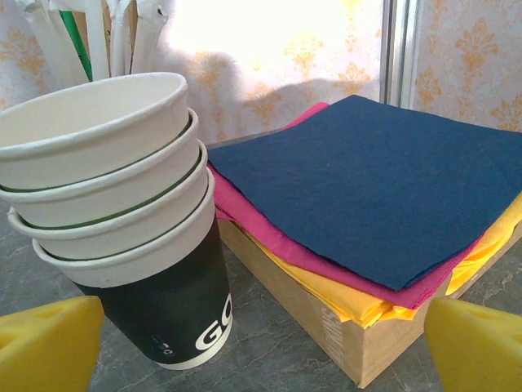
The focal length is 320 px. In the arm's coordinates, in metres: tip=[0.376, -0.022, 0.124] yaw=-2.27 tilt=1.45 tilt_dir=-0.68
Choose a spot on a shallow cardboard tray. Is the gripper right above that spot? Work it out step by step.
Shallow cardboard tray: at (326, 327)
Where the gripper would land: below the picture
Gap right in the picture ~ 0.020 m
Gap up in the picture ~ 0.043 m
Picture right, in the arm's axes = (cos(yaw), sin(yaw)) = (cos(-2.27), sin(-2.27)) = (-0.644, -0.765)
Picture up, in the arm's axes = (-sin(yaw), cos(yaw)) = (0.765, -0.644)
Move = gap right * picture right + gap up * picture up = 0.020 * (-0.644, -0.765) + 0.043 * (0.765, -0.644) = (0.020, -0.043) m
Target = tip + move = (0.376, -0.022) + (0.020, -0.043) = (0.396, -0.065) m
Length of the move = sqrt(0.020**2 + (-0.043)**2) = 0.047 m
Lined up (within 0.02 m)? 0.047 >= 0.02, so no
